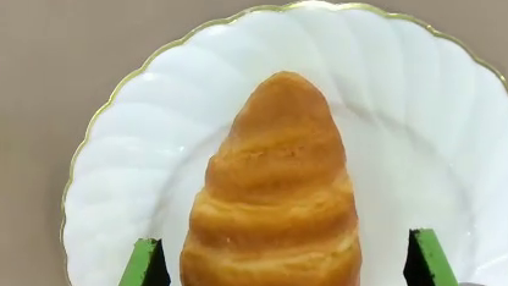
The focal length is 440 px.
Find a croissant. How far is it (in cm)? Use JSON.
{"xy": [271, 246], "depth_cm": 14.2}
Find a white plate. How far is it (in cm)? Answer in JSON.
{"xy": [446, 157], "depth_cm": 17.0}
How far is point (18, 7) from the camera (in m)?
0.179
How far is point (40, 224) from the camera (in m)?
0.199
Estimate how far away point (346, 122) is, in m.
0.171
